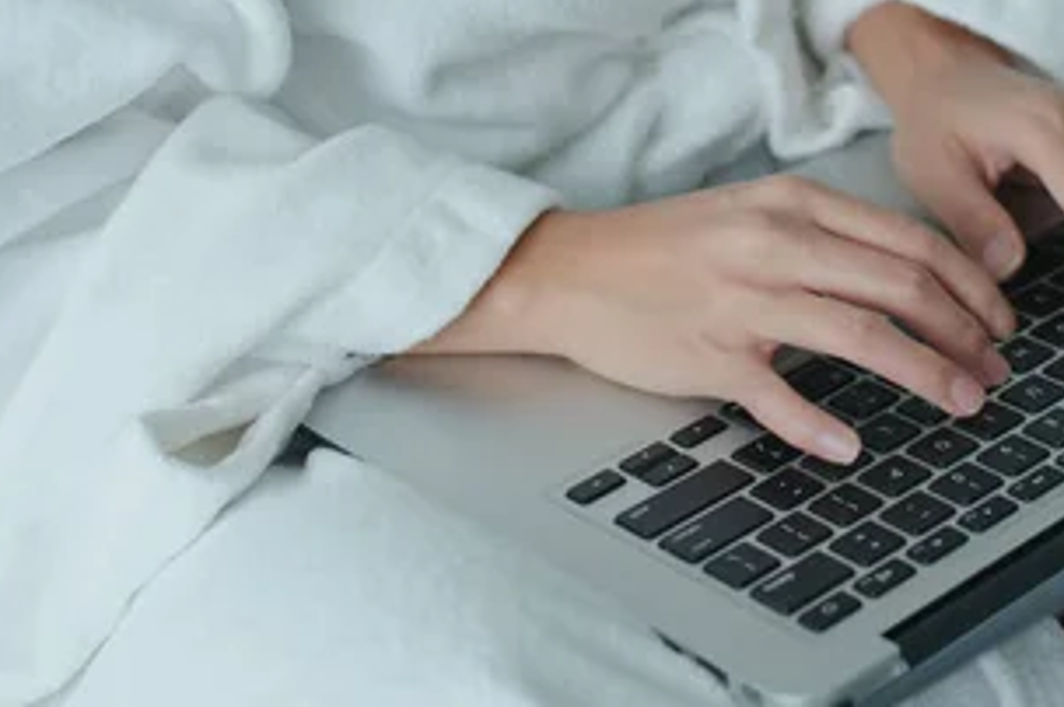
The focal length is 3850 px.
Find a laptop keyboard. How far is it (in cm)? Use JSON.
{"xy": [992, 449], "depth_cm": 116.4}
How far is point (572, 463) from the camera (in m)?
1.172
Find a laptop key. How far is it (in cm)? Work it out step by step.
Location: (680, 502)
Opposite edges: (621, 526), (747, 474)
Apparent size = √((747 − 621)² + (526 − 474)²) = 136 px
Real size ≈ 4.1 cm
Depth = focal length × real size / apparent size = 3850 × 4.1 / 136 = 116.1 cm
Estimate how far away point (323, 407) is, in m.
1.208
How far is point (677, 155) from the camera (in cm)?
137.9
